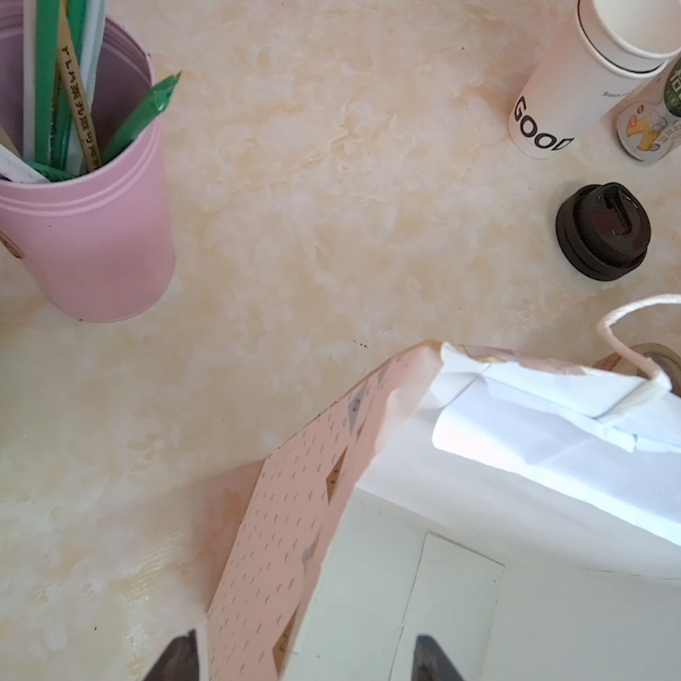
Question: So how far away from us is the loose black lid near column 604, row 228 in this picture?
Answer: It's roughly 44.0 centimeters from the lens.

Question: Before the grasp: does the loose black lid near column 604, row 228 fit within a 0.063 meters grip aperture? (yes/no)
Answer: No.

